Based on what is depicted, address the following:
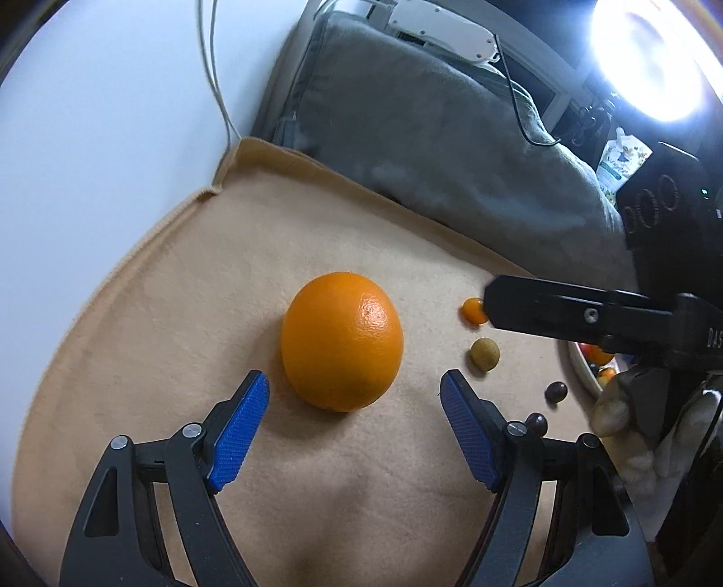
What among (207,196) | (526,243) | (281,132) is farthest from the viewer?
(526,243)

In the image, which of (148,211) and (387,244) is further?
(387,244)

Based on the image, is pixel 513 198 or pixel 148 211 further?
pixel 513 198

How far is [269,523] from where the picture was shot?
3.65 inches

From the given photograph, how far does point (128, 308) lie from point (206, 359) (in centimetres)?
5.9

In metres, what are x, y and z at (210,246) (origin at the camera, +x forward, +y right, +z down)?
(0.179, -0.106, -0.038)

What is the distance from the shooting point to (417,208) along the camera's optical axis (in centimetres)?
29.7

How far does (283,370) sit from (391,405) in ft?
0.227

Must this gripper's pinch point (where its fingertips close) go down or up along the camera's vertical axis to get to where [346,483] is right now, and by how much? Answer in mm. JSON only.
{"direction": "down", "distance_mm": 60}

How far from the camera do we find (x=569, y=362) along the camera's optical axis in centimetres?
28.5

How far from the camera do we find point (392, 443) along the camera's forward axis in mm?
145

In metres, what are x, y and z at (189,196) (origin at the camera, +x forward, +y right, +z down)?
(0.183, -0.134, -0.083)

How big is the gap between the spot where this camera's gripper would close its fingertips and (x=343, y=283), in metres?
0.043

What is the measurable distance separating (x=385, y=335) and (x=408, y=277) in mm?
128

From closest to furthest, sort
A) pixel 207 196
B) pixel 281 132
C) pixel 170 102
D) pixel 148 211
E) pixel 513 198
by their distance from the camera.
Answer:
pixel 170 102
pixel 148 211
pixel 207 196
pixel 281 132
pixel 513 198

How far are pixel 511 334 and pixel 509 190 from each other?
162 mm

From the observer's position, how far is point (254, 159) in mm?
234

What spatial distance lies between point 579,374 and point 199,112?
478 mm

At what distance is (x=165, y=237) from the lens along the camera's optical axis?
0.160 meters

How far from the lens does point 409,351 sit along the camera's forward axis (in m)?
0.196

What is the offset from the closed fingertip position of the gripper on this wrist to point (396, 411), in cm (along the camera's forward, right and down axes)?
(3.0, 2.5, 3.5)

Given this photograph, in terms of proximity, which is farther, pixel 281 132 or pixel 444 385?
pixel 281 132

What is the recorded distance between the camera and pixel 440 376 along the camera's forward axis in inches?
7.56

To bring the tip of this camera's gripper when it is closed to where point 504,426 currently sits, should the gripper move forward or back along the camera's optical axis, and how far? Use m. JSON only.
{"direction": "back", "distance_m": 0.060}

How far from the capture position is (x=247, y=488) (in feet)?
0.326

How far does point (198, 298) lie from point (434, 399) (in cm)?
16.8

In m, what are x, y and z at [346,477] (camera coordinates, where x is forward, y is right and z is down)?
(0.123, -0.005, 0.092)
